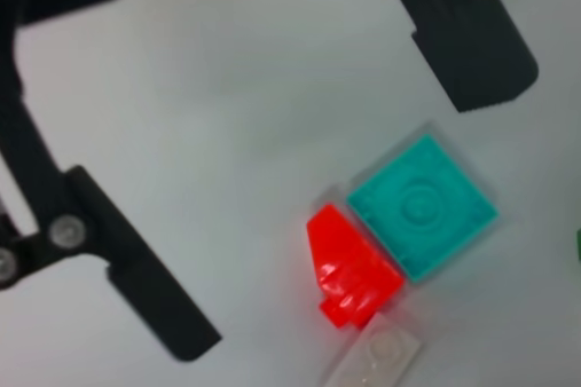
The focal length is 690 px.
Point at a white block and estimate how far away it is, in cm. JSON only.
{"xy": [370, 373], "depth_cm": 19.6}
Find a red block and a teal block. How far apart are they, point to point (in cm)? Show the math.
Red block: pixel (352, 273), depth ≈ 19.7 cm
Teal block: pixel (422, 206), depth ≈ 20.4 cm
Gap across the image ≈ 2.8 cm
Depth gap = 20.4 − 19.7 = 0.7 cm
Straight-line distance = √(gap across the image² + depth gap²) = √(2.8² + 0.7²) = 2.9 cm
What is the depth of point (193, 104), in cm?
22.5
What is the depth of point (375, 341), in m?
0.198
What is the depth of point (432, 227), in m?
0.203
